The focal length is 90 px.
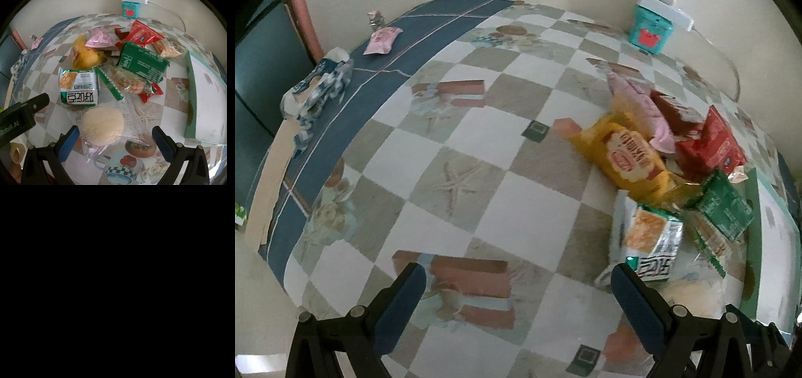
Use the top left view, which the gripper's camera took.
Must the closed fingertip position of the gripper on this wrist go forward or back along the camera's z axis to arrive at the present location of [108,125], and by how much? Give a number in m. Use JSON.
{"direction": "back", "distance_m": 0.029}

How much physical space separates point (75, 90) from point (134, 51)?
0.330 ft

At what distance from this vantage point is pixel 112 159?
11.2 cm

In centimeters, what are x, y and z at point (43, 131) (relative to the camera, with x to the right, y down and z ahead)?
(-14.9, 6.5, 12.8)

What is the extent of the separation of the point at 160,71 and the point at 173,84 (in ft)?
0.237

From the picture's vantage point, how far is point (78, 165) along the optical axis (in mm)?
107

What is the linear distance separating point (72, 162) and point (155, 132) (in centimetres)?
14.0

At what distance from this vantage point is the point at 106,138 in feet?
0.317

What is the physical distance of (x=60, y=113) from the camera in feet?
0.457

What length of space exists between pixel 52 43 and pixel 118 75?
34.9 centimetres

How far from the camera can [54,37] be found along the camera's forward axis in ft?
0.822

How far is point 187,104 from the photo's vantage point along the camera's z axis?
5.24 inches

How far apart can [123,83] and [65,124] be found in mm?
120

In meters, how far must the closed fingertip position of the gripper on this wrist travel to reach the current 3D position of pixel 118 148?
0.038

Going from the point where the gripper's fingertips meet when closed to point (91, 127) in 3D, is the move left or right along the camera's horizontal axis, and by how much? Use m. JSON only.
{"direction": "left", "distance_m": 0.030}

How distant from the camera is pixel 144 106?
138 millimetres

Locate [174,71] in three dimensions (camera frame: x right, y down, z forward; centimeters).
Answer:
(13.5, -6.5, 15.8)

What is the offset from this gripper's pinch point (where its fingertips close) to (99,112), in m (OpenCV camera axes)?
(-0.020, -0.022, -0.023)

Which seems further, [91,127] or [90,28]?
[90,28]

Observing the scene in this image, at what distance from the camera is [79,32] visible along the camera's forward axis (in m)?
0.231

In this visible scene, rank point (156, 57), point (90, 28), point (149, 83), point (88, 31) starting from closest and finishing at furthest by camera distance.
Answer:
point (156, 57) < point (149, 83) < point (88, 31) < point (90, 28)

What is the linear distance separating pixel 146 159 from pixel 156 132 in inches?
2.34

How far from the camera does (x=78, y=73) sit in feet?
0.369

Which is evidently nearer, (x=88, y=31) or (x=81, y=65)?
(x=81, y=65)

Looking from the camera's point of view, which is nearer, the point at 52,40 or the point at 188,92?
the point at 188,92

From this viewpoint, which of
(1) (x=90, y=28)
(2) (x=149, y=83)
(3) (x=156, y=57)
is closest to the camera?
(3) (x=156, y=57)

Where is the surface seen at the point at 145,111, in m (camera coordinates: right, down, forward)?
(0.049, 0.017, 0.135)
